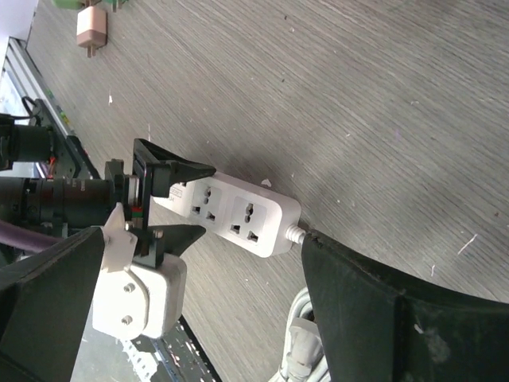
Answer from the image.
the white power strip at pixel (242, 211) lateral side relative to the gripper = right
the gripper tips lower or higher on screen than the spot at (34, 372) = higher
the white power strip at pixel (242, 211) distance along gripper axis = 9.7 centimetres
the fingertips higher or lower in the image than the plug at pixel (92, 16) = lower
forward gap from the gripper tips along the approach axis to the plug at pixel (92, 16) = 39.7 centimetres
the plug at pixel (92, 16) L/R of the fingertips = left
